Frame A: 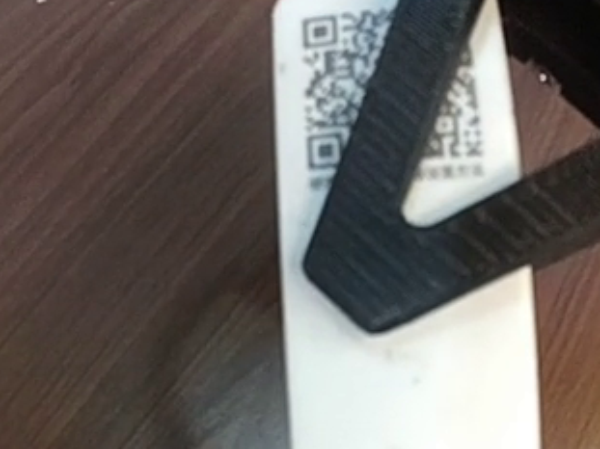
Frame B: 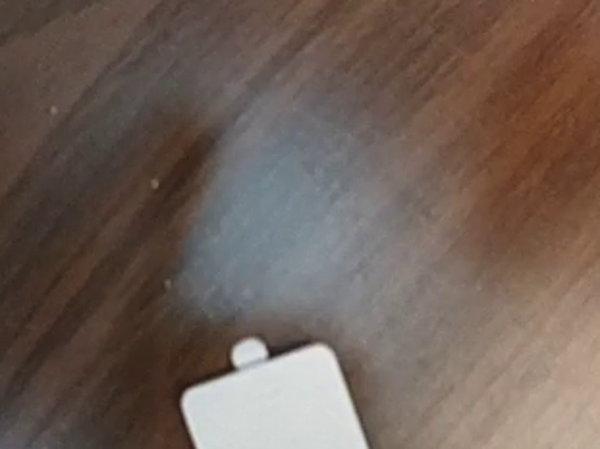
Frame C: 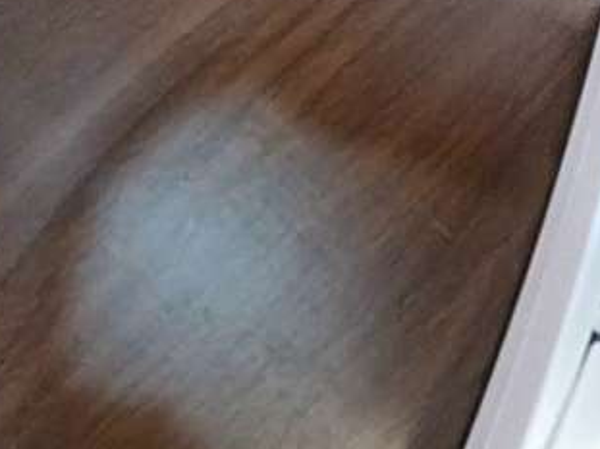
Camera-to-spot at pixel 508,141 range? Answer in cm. About 12.7 cm
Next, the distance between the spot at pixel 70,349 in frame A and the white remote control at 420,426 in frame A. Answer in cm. About 19.7 cm
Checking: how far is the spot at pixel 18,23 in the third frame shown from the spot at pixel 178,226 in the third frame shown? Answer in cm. About 5.0 cm
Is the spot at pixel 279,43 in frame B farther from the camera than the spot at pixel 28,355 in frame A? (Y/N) N
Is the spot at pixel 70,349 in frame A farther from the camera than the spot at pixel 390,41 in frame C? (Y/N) Y
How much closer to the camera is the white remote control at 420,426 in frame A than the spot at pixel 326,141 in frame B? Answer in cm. 2.0 cm
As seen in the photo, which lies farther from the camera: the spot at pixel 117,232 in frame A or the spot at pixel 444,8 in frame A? The spot at pixel 117,232 in frame A
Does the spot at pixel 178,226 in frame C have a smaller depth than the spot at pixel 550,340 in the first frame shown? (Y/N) Y
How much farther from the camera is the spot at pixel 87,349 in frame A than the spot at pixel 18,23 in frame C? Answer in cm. 13.6 cm
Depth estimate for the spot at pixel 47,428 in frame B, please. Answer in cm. About 9.3 cm
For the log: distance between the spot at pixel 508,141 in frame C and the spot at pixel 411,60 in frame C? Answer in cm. About 2.5 cm
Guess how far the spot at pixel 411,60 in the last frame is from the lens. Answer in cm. About 12.6 cm
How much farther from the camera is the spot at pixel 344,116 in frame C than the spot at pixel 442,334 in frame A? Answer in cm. 3.5 cm
